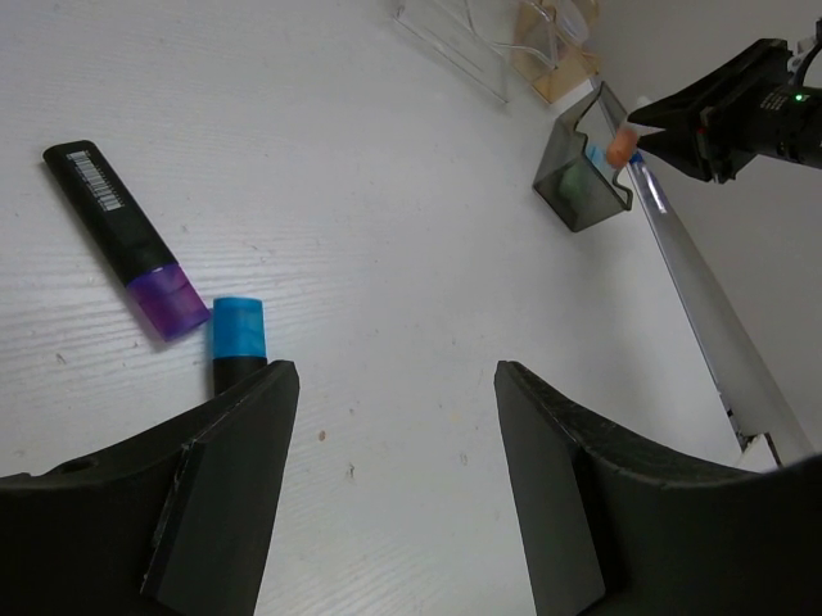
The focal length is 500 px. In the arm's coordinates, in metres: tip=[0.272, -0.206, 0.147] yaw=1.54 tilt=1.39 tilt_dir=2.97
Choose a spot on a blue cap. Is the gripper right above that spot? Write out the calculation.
Blue cap: pixel (238, 315)
Spot straight below the gripper: (231, 446)
Offset right in the picture: about -0.012 m
Offset up in the picture: about 0.063 m
Picture right, in the arm's axes = (cos(yaw), sin(yaw)) = (cos(1.54), sin(1.54)) = (0.031, 1.000)
Picture up, in the arm's axes = (-sin(yaw), cos(yaw)) = (-1.000, 0.031)
Move = offset right * picture right + offset up * picture up = -0.012 * (0.031, 1.000) + 0.063 * (-1.000, 0.031) = (-0.063, -0.010) m
Goal = tip + move = (0.272, -0.206) + (-0.063, -0.010) = (0.209, -0.216) m
Length of the move = sqrt((-0.063)^2 + (-0.010)^2) = 0.064 m
Lined up (within 0.02 m)? 0.064 >= 0.02, so no
